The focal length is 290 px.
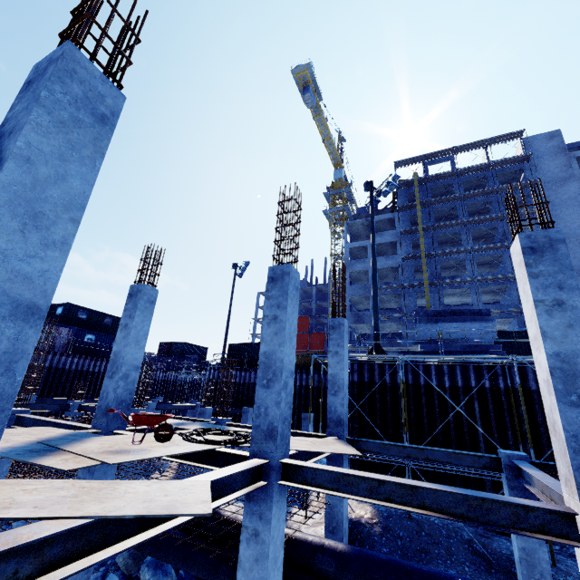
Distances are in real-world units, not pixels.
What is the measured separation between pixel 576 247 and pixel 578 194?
699 cm

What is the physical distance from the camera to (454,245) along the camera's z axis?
139 ft

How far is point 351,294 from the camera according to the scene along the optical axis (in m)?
41.5

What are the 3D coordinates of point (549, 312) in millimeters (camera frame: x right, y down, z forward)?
(4067, 348, 4543)

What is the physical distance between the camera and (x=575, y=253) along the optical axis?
3219cm

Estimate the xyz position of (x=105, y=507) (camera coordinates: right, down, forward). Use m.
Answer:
(-1.83, 2.16, 2.87)

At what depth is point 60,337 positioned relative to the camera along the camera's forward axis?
26.2 meters

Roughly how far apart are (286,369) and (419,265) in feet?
129

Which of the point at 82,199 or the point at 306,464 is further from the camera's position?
the point at 306,464

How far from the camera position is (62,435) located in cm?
646

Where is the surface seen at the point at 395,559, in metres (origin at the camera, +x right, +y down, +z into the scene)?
(2.31, 5.90, 6.34)

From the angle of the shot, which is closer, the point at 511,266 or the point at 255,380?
the point at 255,380

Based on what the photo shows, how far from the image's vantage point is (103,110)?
9.68 feet

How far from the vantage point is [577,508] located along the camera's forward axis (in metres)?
3.82

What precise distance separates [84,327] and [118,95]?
34318 millimetres

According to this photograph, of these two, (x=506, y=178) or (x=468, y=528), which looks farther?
(x=506, y=178)

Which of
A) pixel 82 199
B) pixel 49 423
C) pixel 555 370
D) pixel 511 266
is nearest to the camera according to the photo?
pixel 82 199

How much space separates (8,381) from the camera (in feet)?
6.91

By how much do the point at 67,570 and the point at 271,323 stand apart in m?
4.65

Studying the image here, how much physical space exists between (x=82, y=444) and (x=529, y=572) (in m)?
10.5

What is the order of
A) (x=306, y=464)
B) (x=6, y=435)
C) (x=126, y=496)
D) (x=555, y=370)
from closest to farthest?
1. (x=126, y=496)
2. (x=555, y=370)
3. (x=306, y=464)
4. (x=6, y=435)

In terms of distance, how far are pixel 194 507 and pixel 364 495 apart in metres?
3.23

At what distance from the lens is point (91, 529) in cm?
277
